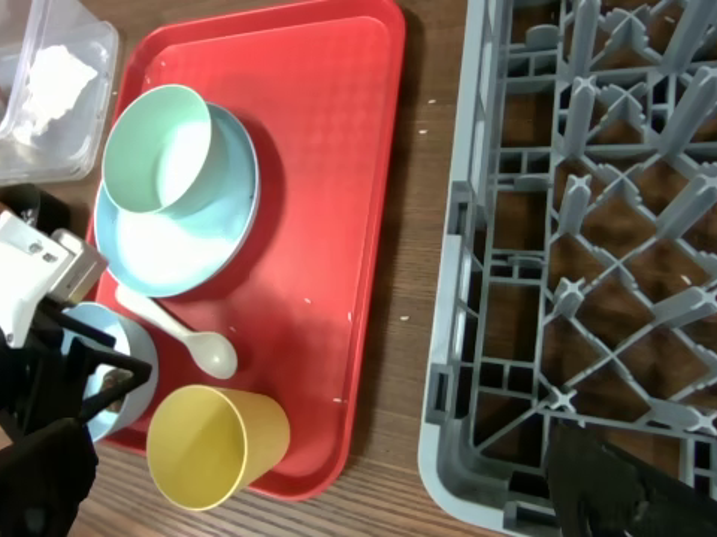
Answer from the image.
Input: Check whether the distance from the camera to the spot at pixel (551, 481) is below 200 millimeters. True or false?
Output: True.
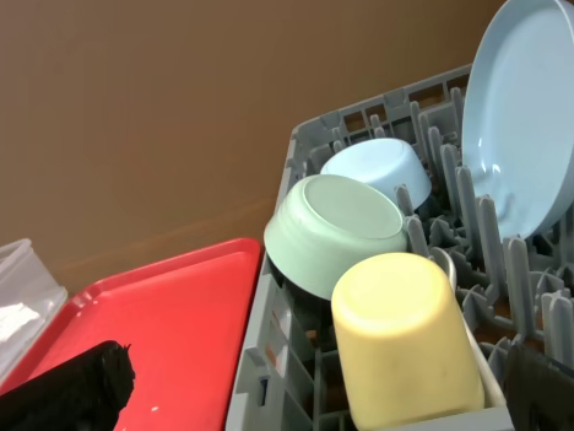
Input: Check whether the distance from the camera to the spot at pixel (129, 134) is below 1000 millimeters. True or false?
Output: True.
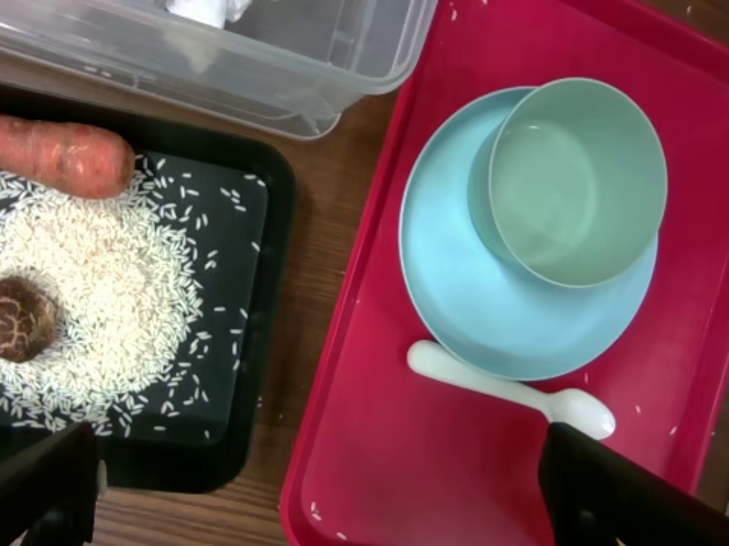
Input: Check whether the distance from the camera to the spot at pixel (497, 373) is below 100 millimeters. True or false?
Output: False.
